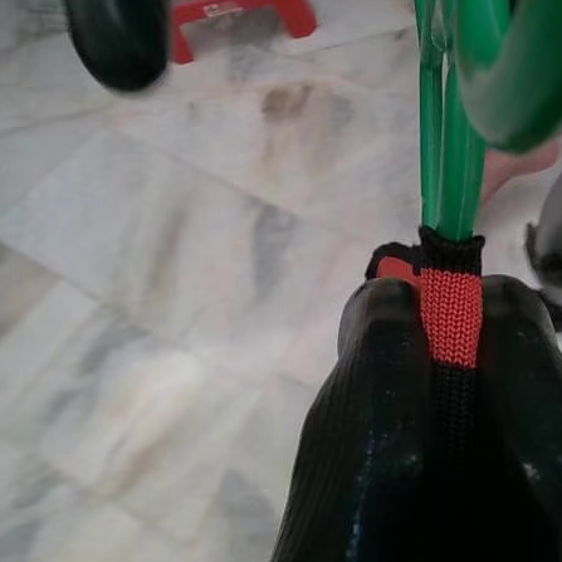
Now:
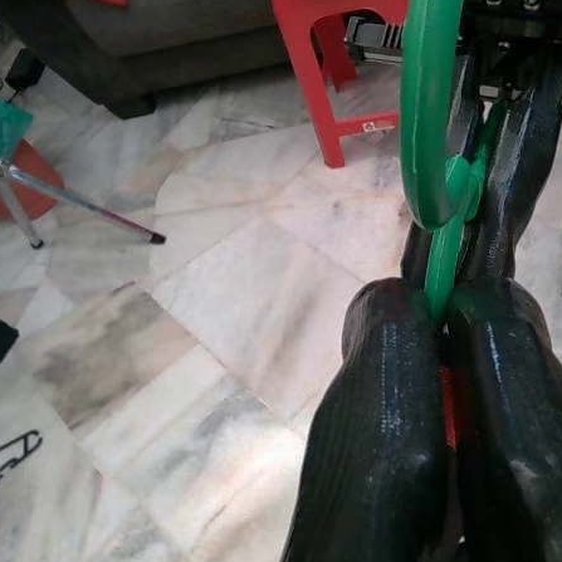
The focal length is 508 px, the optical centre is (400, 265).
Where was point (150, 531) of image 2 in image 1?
[48, 476]
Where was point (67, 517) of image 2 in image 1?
out of view
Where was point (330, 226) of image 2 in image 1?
[188, 131]
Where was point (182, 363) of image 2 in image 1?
[46, 302]
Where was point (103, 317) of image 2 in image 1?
out of view
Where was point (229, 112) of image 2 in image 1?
[36, 1]
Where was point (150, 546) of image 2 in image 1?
[51, 490]
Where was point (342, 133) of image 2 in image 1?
[184, 21]
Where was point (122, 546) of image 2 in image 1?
[20, 497]
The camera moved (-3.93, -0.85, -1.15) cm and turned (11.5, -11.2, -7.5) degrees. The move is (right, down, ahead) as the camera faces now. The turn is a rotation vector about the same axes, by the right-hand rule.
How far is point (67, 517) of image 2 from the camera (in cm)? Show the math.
In image 1: out of view, so can't triangulate
Depth by eye ~ 94.6 cm
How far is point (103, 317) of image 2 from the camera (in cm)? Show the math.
In image 1: out of view, so can't triangulate
Depth by eye ~ 116.2 cm
